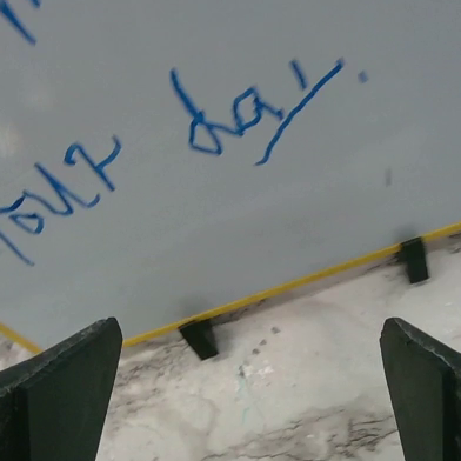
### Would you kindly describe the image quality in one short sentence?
The image is a little soft, but the main shapes are clear.

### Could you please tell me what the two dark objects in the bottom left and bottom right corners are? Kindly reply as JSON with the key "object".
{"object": "gripper fingers"}

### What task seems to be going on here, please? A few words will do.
Possibly wiping or writing on a whiteboard

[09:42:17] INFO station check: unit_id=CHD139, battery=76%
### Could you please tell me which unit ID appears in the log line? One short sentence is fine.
The unit ID in the log line is CHD139.

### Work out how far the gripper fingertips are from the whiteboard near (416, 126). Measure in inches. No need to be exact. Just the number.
5

